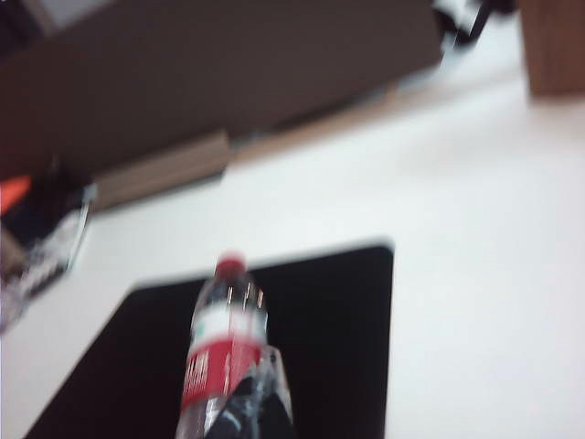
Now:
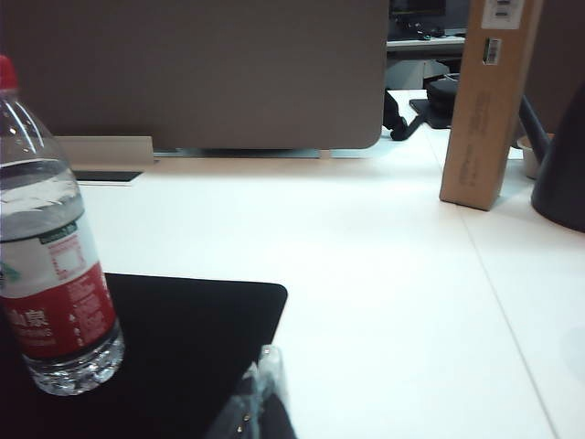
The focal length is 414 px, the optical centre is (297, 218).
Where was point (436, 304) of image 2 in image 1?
[547, 218]
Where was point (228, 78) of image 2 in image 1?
[273, 50]
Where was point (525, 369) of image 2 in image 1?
out of view
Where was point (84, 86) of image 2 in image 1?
[154, 107]
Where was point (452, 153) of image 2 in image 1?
[528, 45]
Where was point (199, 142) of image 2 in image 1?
[267, 121]
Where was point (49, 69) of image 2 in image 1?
[122, 102]
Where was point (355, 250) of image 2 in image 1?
[446, 184]
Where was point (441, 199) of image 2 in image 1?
[531, 98]
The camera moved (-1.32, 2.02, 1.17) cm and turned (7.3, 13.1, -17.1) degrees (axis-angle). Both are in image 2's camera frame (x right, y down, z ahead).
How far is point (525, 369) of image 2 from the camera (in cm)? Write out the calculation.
Match in image 1: out of view, so can't triangulate
Estimated depth ≈ 30.7 cm
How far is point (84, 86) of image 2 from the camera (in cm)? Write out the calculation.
Match in image 1: (154, 107)
Lens distortion: small
Corrected for the turn = (154, 107) rotated by (-7.3, -13.1, 17.1) degrees = (81, 99)
Parallax in y = 99 − 86 = 13 px
Pixels from centre = 99 − 218 = -119 px
Depth = (focal length × move down − pixels from centre × move ahead) / parallax = (414 × 2.02 − (-119) × 1.17) / 13 = (836.28 − (-139.23)) / 13 = 975.51 / 13 = 75.0 cm
